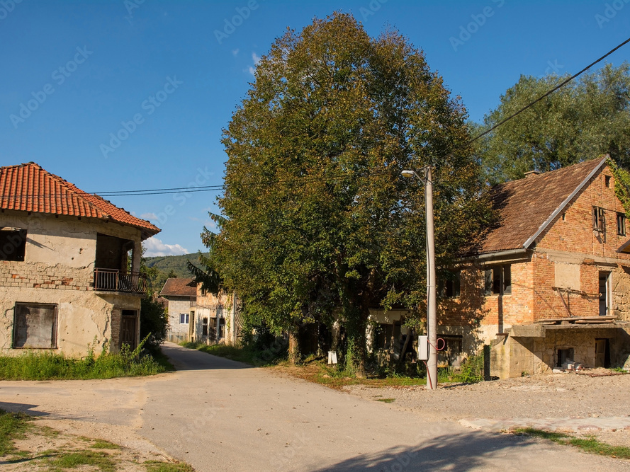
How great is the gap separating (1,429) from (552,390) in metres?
14.4

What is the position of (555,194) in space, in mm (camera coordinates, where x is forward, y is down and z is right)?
(22004, -1717, 10054)

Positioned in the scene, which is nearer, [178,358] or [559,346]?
[559,346]

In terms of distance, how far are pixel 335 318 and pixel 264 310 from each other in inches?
204

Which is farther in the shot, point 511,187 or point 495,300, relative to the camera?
point 511,187

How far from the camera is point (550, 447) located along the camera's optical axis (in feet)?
30.2

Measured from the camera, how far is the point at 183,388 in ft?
57.7

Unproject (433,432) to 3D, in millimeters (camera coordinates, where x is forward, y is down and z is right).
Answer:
(10674, 3950, 2384)

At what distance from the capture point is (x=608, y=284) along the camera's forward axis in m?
22.6

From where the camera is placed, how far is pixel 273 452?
9011mm

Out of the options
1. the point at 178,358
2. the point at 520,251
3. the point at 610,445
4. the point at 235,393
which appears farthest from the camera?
the point at 178,358

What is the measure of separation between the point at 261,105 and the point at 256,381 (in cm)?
1108

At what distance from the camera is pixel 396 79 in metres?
21.2

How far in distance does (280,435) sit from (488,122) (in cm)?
3479

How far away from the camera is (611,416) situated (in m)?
11.9

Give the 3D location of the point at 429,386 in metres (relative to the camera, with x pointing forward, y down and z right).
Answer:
(17.03, 4.84, 3.67)

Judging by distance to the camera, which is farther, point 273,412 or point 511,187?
point 511,187

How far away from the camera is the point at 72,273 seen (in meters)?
20.9

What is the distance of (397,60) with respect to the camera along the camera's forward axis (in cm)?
2102

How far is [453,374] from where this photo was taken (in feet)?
70.8

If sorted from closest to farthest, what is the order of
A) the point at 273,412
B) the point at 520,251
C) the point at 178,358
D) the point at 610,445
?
the point at 610,445, the point at 273,412, the point at 520,251, the point at 178,358

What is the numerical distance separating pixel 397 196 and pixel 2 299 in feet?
49.0

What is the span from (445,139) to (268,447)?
48.2 ft
